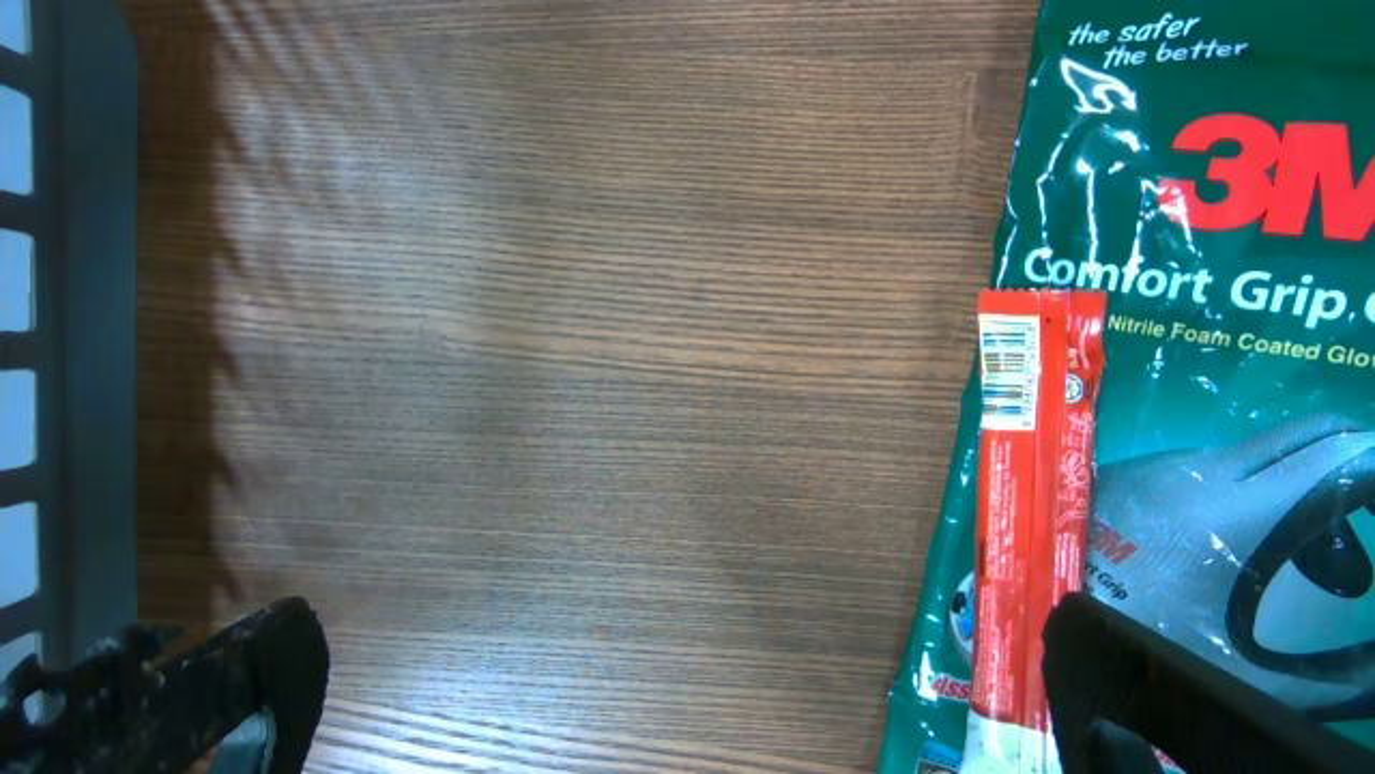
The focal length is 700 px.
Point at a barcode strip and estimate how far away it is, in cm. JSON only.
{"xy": [1010, 332], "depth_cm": 19.3}
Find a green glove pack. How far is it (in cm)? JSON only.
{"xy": [1191, 185], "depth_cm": 18.1}
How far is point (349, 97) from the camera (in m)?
0.23
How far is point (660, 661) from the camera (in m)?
0.23
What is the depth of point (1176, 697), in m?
0.07
